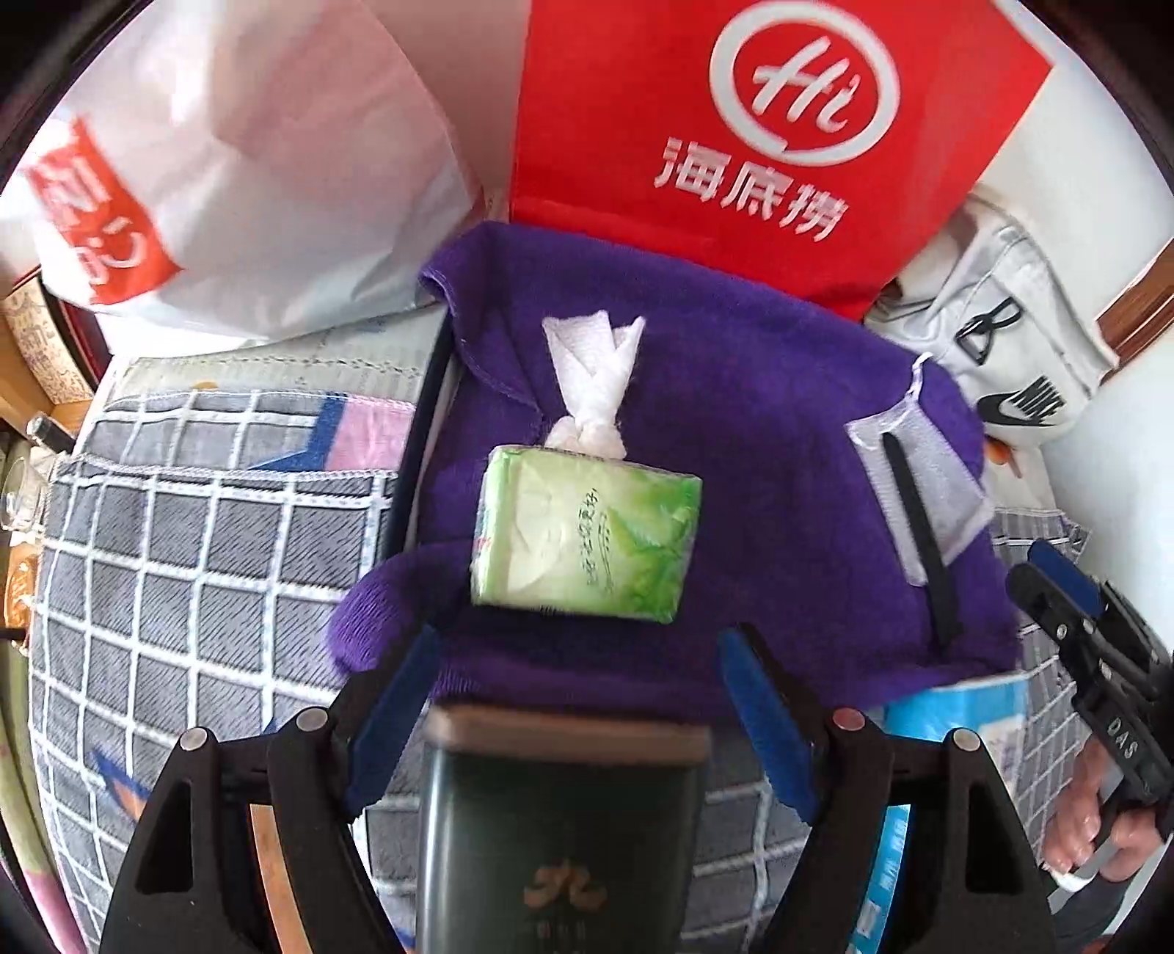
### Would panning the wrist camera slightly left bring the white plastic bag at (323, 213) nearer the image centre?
yes

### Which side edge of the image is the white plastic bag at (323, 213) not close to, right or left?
right

